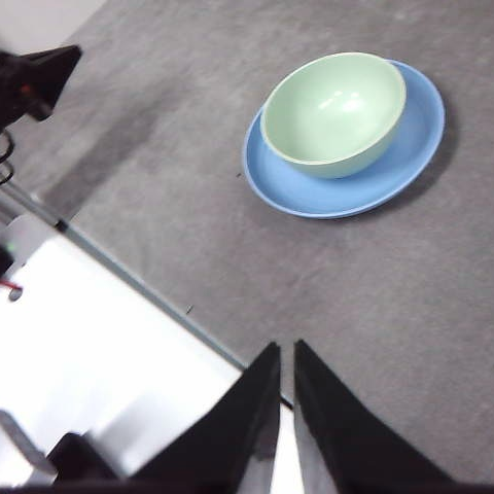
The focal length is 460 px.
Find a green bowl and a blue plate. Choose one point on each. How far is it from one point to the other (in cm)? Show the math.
Green bowl: at (330, 117), depth ~ 48.3 cm
Blue plate: at (298, 195), depth ~ 46.1 cm
Difference in the image plane ~ 8.9 cm
Depth difference = 48.3 - 46.1 = 2.2 cm
Total distance = sqrt(difference in the image plane**2 + depth difference**2) = sqrt(8.9**2 + 2.2**2) = 9.2 cm
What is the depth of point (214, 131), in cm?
55.3
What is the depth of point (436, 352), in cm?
35.3
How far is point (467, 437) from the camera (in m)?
0.320
